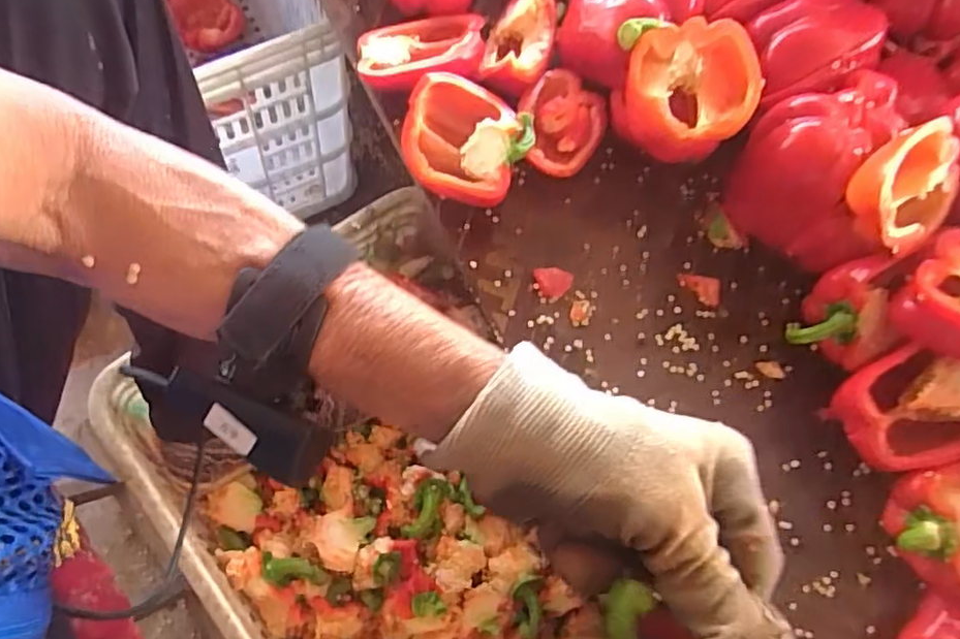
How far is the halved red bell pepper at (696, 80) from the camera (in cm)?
46.3
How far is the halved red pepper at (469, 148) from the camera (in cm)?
48.5
